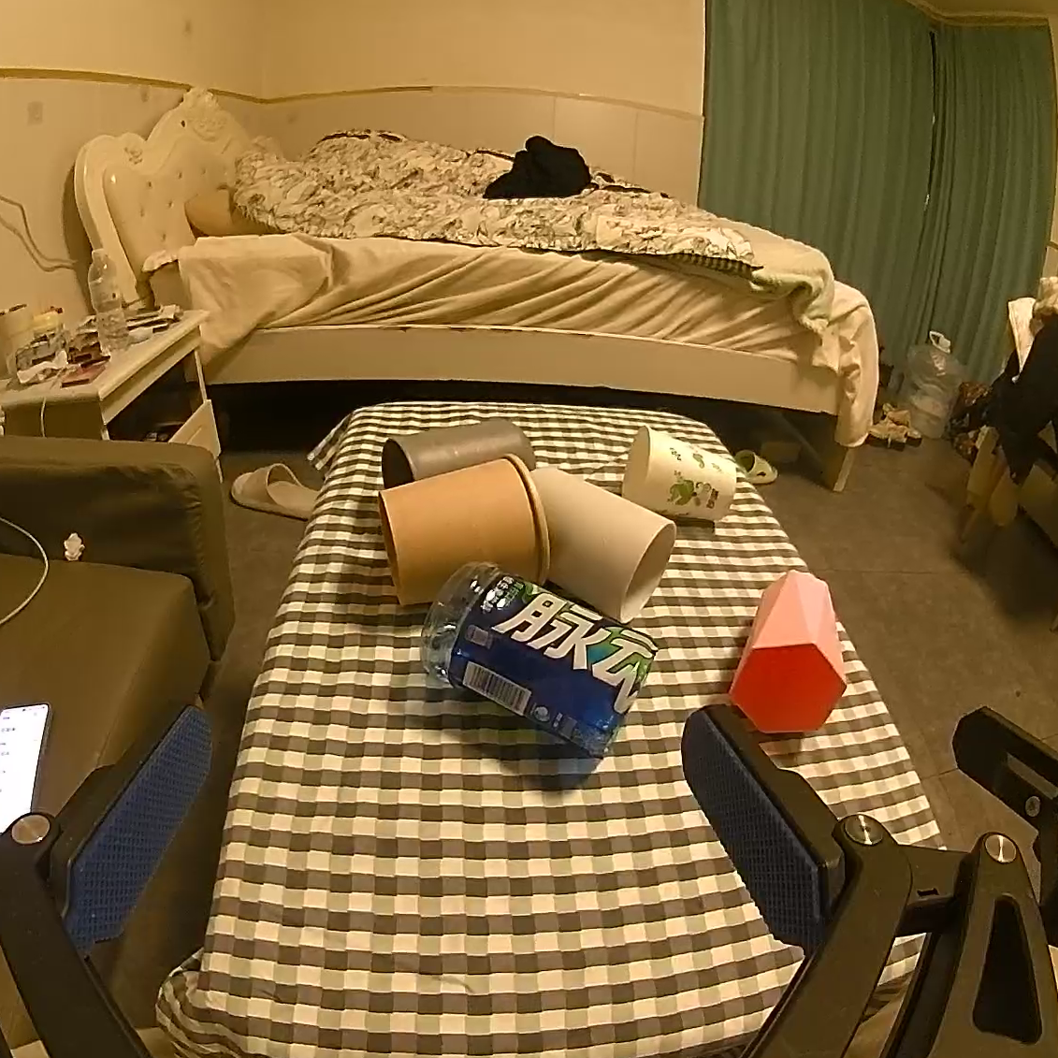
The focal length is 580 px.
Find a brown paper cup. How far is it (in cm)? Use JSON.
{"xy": [484, 514], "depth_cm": 32.2}
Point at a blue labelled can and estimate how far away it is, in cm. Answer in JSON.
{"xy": [510, 640], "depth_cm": 26.0}
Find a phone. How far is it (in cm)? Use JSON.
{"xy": [21, 729], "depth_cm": 46.1}
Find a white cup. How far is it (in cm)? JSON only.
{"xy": [671, 475], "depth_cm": 40.3}
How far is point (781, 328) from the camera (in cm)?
118.0
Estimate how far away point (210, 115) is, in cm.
146.9
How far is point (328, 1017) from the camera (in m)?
0.17
